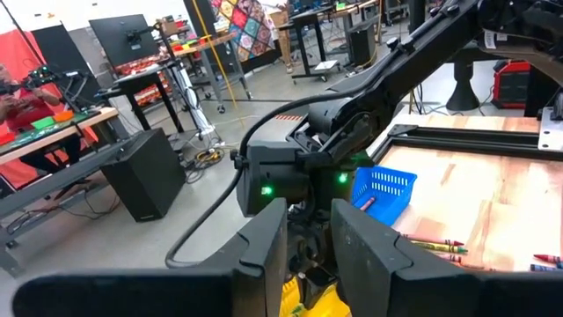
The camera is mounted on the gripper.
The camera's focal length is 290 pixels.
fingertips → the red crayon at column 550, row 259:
44.3 cm.
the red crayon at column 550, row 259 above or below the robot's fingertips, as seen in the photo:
Below.
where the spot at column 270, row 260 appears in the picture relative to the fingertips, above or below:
Below.
